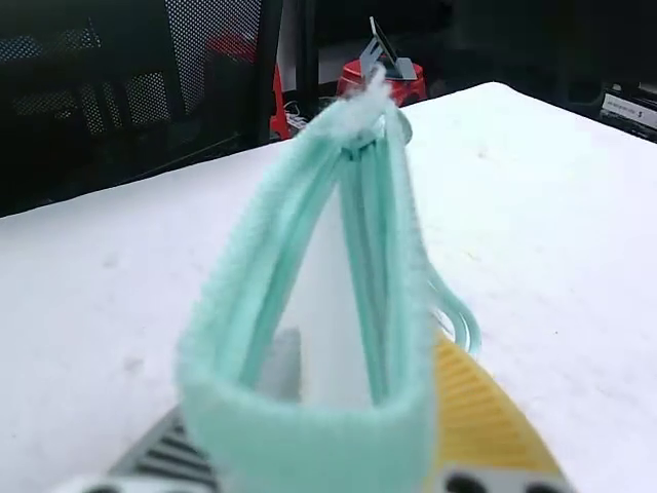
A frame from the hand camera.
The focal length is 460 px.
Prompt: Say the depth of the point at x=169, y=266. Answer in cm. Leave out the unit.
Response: 38.3

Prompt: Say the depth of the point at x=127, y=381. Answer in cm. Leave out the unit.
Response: 29.7

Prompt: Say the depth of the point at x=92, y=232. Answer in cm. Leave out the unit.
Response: 41.6

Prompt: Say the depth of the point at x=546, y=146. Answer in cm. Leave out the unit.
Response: 55.6

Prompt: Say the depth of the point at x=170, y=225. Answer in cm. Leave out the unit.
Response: 42.5

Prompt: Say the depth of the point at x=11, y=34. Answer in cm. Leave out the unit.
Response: 42.2

